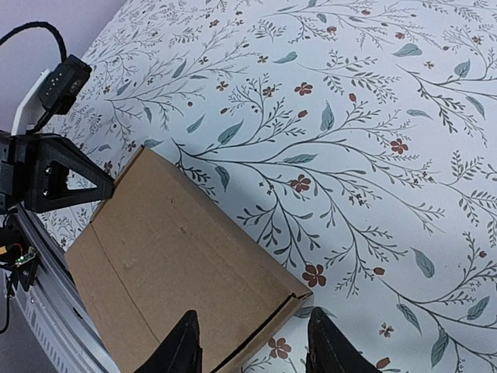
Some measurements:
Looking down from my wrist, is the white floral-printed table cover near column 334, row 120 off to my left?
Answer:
no
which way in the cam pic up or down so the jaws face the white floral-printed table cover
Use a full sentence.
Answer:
Aiming the end effector at the white floral-printed table cover requires, in the camera image, a move up.
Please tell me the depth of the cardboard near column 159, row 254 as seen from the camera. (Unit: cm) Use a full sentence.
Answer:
Relative to the camera, the cardboard sits at a depth of 16.8 cm.
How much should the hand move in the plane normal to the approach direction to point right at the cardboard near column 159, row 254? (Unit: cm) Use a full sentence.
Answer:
In the gripper's frame, pointing the fingers straight at the cardboard near column 159, row 254 calls for a shift of 6.2 cm to the left and 2.6 cm down.
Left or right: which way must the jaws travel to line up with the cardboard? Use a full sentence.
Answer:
Relative to the gripper, the cardboard is on the left.
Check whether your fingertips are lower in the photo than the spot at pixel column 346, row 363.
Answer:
No.
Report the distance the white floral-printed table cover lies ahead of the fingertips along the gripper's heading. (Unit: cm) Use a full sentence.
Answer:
The axial distance from the jaws to the white floral-printed table cover is 15.9 cm.
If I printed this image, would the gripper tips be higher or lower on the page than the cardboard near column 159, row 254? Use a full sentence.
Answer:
In the image, the gripper tips appear lower than the cardboard near column 159, row 254.
